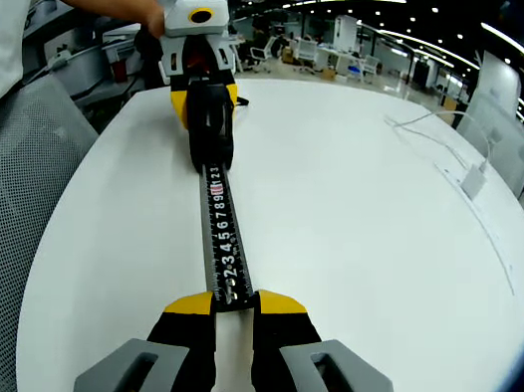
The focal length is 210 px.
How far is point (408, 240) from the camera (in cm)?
14.6
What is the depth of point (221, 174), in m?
0.197
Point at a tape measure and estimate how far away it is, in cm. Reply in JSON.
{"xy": [225, 260], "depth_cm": 13.3}
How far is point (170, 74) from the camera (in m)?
0.219
